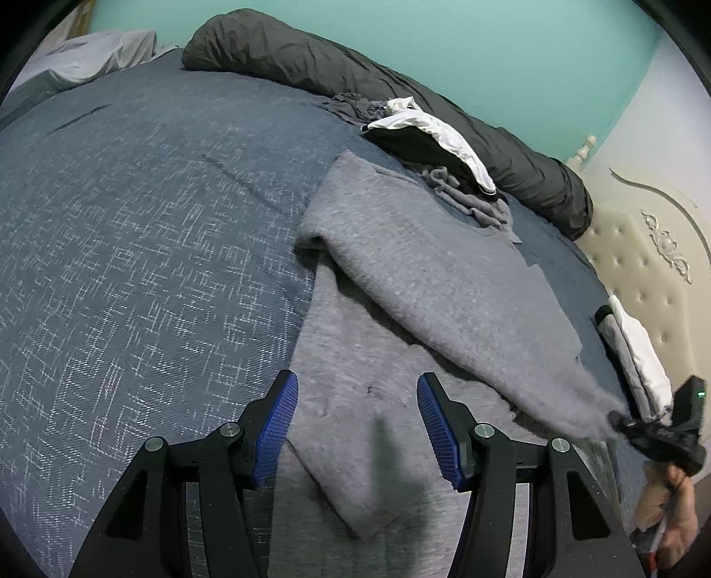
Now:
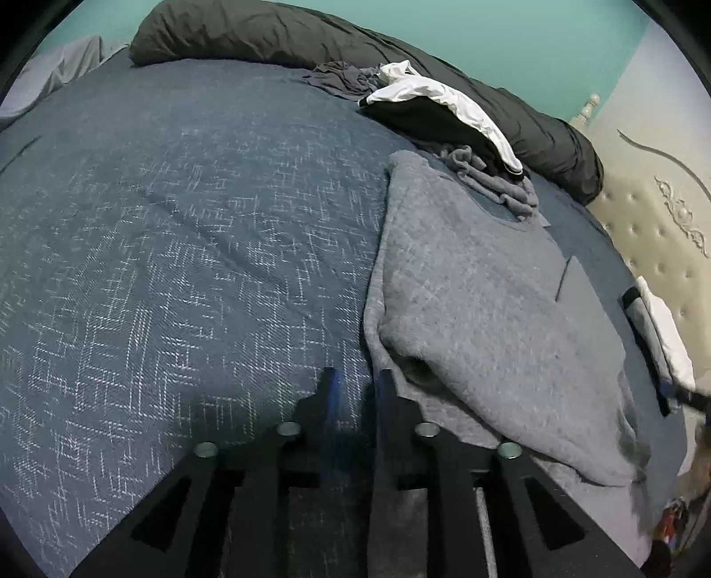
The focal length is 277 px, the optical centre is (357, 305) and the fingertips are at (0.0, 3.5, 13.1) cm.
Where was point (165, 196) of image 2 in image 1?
[218, 160]
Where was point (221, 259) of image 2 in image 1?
[249, 194]
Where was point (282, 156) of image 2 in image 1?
[295, 154]
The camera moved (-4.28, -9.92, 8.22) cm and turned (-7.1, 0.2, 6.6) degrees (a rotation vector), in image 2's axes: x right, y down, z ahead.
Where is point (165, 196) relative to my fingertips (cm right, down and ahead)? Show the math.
Same point in image 1: (218, 160)
Lens distortion: too large to triangulate
Estimated depth ≈ 15.3 cm
Right of the camera ≈ -13.9 cm
Down from the camera ≈ -7.9 cm
Offset = (right, down, depth) - fingertips = (-13.9, -7.9, 15.3) - (0.0, 3.5, 13.1) = (-13.9, -11.4, 2.2) cm
Between the fingers? no
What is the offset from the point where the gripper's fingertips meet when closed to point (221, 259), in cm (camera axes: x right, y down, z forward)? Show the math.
Same point in image 1: (249, 194)
Lens distortion: too large to triangulate
Estimated depth ≈ 14.5 cm
Right of the camera ≈ -7.9 cm
Down from the camera ≈ -2.7 cm
Offset = (right, down, depth) - fingertips = (-7.9, -2.7, 14.5) - (0.0, 3.5, 13.1) = (-7.9, -6.2, 1.4) cm
Between the fingers? no
